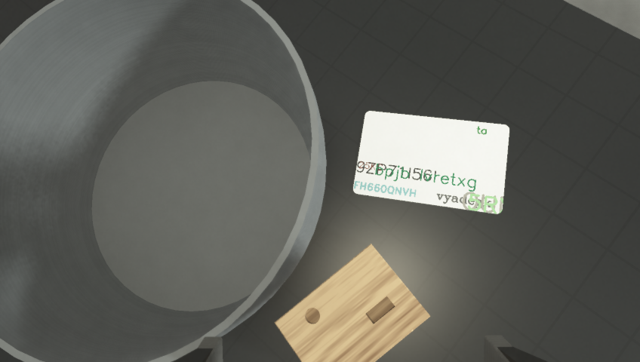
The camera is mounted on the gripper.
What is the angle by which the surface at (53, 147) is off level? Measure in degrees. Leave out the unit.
77
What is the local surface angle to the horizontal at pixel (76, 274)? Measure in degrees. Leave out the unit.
74
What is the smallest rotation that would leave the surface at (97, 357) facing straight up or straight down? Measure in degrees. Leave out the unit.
87
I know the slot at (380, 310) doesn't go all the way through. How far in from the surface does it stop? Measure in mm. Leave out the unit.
7
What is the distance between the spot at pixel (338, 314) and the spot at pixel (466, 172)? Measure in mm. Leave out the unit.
110
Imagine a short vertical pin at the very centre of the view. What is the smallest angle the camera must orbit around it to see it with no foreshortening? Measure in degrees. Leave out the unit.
74
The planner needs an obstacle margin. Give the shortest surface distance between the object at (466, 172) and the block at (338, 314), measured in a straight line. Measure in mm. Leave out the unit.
30
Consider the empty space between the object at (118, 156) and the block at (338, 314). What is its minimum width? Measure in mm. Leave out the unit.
12
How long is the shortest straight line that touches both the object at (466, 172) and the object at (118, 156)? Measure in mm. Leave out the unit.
21
